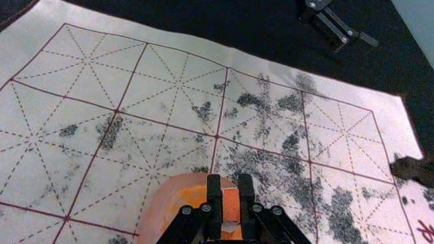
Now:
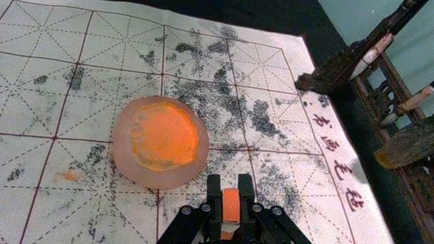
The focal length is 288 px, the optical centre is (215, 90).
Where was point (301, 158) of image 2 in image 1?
out of view
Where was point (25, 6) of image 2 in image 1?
[75, 31]
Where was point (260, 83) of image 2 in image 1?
[342, 162]
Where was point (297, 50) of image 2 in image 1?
[393, 115]
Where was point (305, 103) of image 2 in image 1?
[404, 199]
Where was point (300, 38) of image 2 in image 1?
[398, 98]
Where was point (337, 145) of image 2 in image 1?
out of view
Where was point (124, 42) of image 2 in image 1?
[176, 87]
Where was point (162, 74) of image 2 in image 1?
[216, 136]
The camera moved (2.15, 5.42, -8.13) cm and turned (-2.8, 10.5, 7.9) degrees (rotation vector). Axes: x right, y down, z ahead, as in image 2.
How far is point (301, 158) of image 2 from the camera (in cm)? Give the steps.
Match in image 1: out of view, so can't triangulate
Depth by eye ≈ 33.6 cm
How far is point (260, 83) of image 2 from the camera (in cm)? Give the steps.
Match in image 1: (342, 162)
Lens distortion: small
Without the rotation = (342, 162) rotated by (2.8, -10.5, -7.9) degrees = (289, 130)
Shift in y = 130 − 83 = 47 px
Pixels from centre = 130 − 90 = 40 px
Depth = (focal length × move down − pixels from centre × move ahead) ÷ shift = (288 × 5.42 − 40 × (-8.13)) ÷ 47 = (1560.96 − (-325.2)) ÷ 47 = 1886.16 ÷ 47 = 40.1 cm
